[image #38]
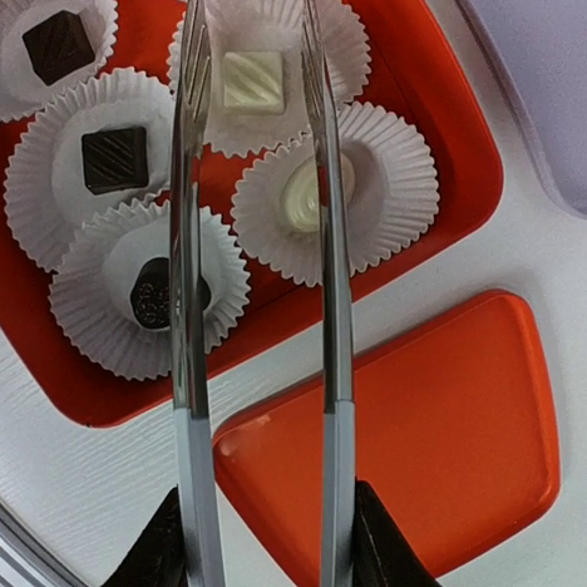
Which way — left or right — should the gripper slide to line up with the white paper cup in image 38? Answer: left
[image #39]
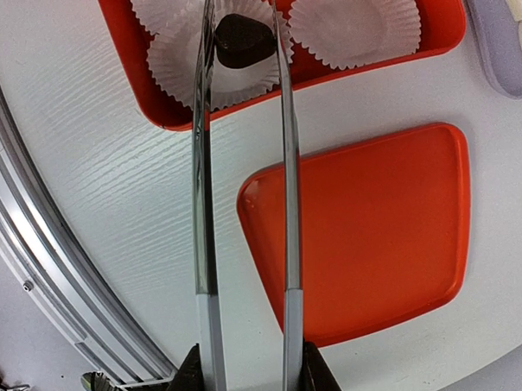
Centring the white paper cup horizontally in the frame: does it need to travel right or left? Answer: left
